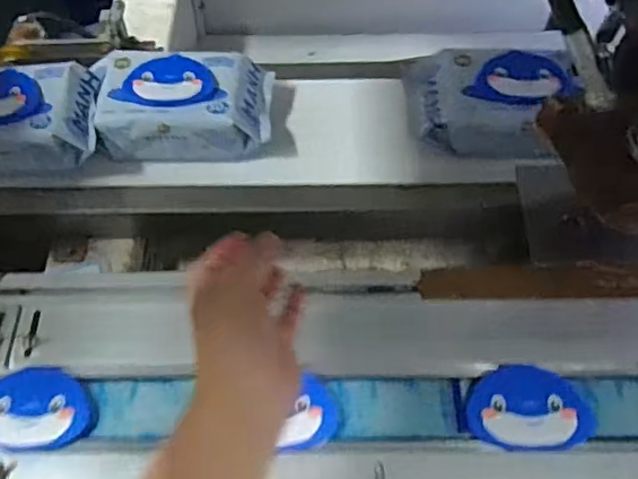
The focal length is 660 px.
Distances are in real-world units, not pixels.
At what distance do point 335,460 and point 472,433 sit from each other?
10.8 cm

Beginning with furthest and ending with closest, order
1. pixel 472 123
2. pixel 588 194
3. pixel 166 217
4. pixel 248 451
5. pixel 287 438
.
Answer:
pixel 166 217 > pixel 472 123 > pixel 588 194 > pixel 287 438 > pixel 248 451

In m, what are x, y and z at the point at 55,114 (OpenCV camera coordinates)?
(-0.268, -0.127, 0.660)

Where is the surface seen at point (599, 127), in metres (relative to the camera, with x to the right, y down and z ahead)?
(0.241, -0.097, 0.582)

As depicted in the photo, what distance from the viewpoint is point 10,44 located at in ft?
2.454

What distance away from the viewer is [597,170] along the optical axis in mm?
594

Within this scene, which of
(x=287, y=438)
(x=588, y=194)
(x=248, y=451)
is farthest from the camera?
(x=588, y=194)

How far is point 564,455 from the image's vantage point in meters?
0.505

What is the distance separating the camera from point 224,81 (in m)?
0.690

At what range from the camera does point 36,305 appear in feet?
1.884

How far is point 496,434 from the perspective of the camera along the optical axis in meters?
0.514

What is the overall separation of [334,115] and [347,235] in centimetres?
15.7

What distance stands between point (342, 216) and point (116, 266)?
0.278m

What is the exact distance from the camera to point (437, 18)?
0.976m

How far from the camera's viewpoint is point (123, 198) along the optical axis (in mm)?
737

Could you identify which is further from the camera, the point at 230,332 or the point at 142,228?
the point at 142,228

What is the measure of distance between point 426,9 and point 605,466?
27.27 inches

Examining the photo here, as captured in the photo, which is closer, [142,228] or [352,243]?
[142,228]

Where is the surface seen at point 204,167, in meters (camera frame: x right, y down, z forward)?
(-0.129, -0.081, 0.742)

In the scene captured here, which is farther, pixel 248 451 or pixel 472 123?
pixel 472 123

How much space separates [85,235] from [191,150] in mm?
157

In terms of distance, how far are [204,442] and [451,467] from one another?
233mm

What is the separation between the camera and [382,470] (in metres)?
0.501
